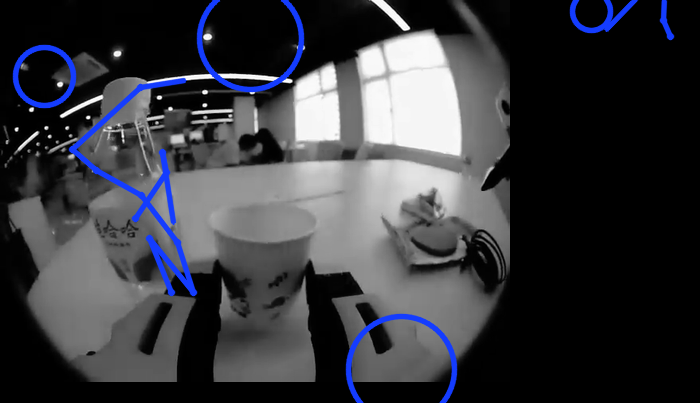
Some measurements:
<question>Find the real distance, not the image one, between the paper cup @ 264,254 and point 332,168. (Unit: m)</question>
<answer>0.832 meters.</answer>
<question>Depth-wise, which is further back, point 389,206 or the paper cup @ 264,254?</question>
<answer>Point 389,206.</answer>
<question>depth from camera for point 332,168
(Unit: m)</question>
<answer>0.816 meters.</answer>
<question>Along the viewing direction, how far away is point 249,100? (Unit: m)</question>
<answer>5.317 meters.</answer>
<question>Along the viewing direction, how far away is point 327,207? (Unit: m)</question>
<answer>0.328 meters.</answer>
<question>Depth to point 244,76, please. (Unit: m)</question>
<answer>3.423 meters.</answer>
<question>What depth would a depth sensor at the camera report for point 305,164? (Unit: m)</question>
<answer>0.968 meters.</answer>
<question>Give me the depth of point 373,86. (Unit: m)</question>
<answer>1.961 meters.</answer>
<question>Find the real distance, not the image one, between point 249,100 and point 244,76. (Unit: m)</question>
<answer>1.927 meters.</answer>
